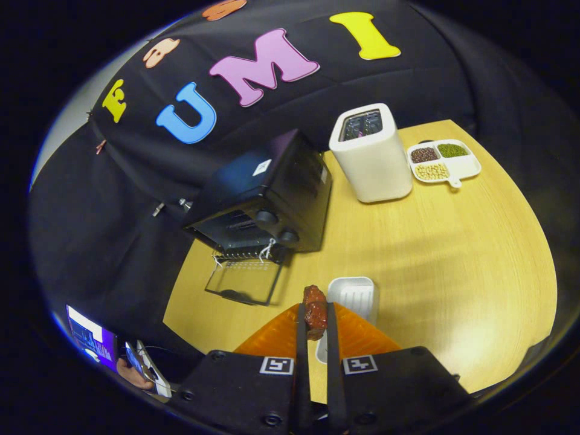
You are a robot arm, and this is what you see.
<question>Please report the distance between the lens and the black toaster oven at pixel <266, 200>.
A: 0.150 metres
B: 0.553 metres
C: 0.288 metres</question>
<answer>C</answer>
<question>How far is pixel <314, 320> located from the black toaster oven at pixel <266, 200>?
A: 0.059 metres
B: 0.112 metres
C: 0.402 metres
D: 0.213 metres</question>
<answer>D</answer>
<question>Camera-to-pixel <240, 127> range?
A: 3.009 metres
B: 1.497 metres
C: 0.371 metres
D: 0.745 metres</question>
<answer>D</answer>
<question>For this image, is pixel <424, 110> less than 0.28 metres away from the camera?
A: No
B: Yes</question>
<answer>A</answer>
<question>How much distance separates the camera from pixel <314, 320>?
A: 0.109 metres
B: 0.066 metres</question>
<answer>A</answer>
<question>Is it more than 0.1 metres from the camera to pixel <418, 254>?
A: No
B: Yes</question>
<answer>B</answer>
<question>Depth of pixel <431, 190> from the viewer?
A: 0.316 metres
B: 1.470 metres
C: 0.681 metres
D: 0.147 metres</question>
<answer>A</answer>
